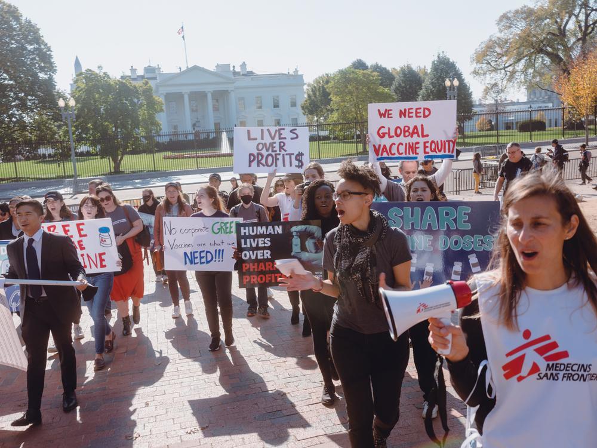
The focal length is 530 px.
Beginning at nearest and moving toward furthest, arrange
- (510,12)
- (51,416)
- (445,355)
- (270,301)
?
(445,355) < (51,416) < (270,301) < (510,12)

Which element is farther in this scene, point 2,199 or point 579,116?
point 579,116

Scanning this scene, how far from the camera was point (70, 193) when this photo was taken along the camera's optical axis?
1065 inches

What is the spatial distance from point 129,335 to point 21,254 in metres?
2.54

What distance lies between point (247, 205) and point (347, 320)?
4125 millimetres

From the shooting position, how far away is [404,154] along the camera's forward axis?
6754 millimetres

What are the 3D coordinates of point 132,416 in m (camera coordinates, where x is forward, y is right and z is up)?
(4.74, -1.48, -1.71)

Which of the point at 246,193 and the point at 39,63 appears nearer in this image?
the point at 246,193

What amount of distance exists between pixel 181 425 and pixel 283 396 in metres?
0.96

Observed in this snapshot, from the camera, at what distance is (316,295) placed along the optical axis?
4707 millimetres

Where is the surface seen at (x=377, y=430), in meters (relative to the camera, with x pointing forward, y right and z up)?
(3.46, 0.52, -1.35)

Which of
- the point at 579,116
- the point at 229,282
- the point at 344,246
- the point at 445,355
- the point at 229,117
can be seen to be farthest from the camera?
the point at 229,117

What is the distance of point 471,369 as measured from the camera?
6.56ft

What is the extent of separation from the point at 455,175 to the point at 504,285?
61.9ft

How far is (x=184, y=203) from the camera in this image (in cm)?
784

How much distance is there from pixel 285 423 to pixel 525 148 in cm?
3744

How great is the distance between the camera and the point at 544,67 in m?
46.4

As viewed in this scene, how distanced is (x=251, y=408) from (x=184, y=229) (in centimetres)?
288

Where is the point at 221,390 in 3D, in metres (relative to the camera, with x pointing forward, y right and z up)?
(5.15, -0.75, -1.62)

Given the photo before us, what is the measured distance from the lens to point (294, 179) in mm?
7922

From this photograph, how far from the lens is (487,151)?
99.7ft

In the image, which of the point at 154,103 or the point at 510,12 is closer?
the point at 154,103

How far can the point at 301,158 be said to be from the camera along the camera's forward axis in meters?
7.84
